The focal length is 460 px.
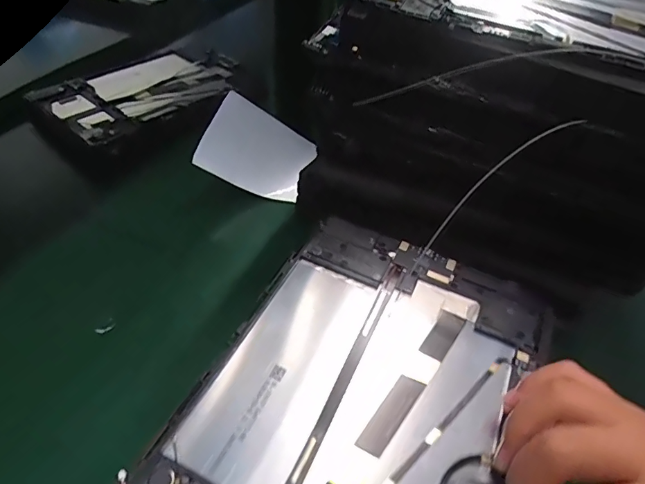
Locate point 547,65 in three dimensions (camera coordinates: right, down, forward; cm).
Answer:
(11.5, -9.0, 23.3)

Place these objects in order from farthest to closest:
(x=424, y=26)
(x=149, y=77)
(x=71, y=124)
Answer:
(x=149, y=77) → (x=71, y=124) → (x=424, y=26)

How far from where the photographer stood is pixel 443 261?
11.22 inches

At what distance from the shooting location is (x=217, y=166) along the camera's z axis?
41.4cm

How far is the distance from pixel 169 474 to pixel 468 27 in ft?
0.86

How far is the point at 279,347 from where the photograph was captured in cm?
23.7

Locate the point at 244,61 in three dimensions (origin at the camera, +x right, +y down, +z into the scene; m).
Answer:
(-0.101, -0.232, 0.594)

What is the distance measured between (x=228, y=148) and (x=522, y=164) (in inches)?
9.86

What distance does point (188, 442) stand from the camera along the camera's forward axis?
201 millimetres

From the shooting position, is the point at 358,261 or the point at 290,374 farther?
the point at 358,261

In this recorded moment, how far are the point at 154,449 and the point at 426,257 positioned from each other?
0.18 meters

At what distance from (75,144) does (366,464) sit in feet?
1.45

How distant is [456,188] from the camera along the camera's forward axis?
29.7cm

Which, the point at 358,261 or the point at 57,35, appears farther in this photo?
the point at 57,35

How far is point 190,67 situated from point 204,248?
0.32 m

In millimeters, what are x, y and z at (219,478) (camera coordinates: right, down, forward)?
(-43, 99, 192)

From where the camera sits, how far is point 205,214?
16.06 inches

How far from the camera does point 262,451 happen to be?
0.20 m

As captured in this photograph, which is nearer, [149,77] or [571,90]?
[571,90]

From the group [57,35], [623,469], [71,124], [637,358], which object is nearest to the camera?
[623,469]

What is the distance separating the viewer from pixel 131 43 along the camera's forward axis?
0.82 metres

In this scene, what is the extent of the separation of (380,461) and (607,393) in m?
0.10

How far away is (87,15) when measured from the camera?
783 mm
